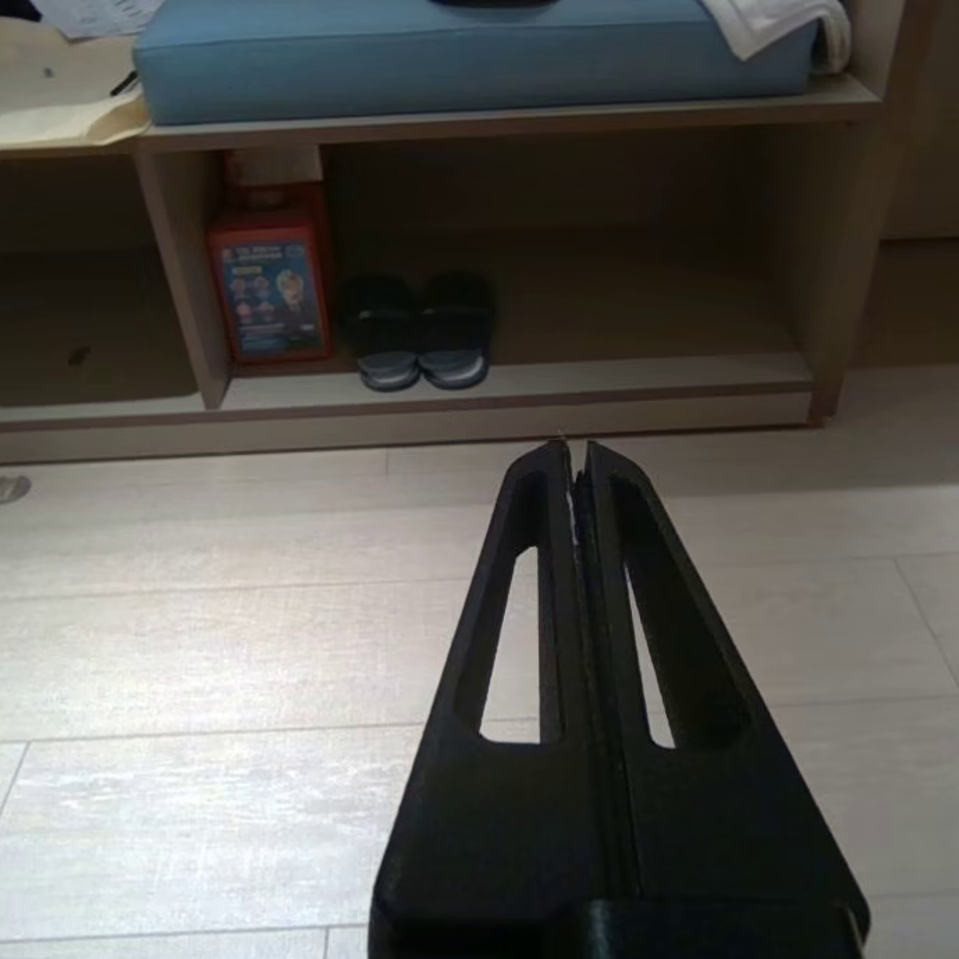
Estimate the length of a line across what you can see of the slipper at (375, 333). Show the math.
Real span ≈ 10.2 cm
Edges: (343, 335), (416, 331)
Span in the image = √((416 − 343)² + (335 − 331)²) = 73 px
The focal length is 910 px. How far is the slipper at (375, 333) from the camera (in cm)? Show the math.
Distance from the camera = focal length × real span ÷ span in the image = 910 × 10.2 ÷ 73 = 127.2 cm
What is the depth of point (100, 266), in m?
1.480
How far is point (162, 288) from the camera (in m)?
1.415
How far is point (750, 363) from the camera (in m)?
1.223
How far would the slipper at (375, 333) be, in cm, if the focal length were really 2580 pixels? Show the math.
Distance from the camera = focal length × real span ÷ span in the image = 2580 × 10.2 ÷ 73 = 360.5 cm
